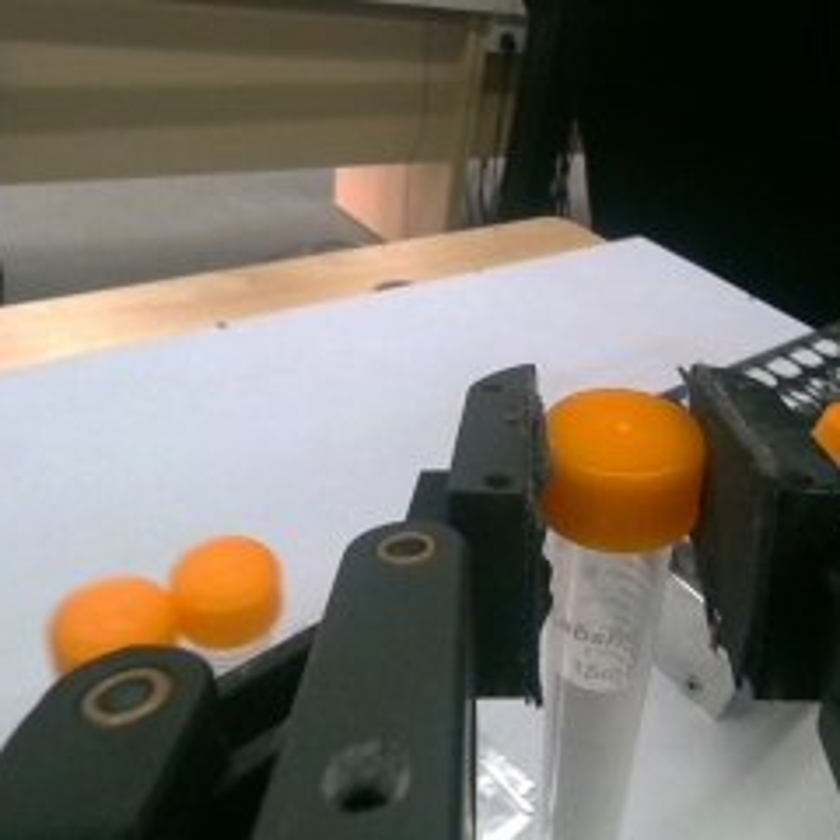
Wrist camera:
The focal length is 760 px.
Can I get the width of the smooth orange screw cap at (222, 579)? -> ~1.9 cm
